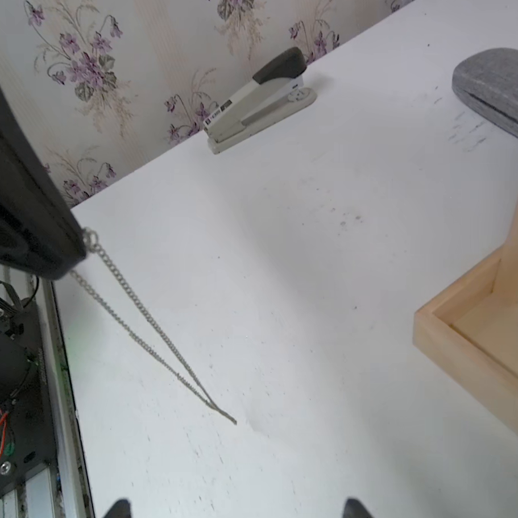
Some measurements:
What length does the stapler have? Answer: 13.7 cm
What distance separates the stapler from the camera? Answer: 48.7 cm
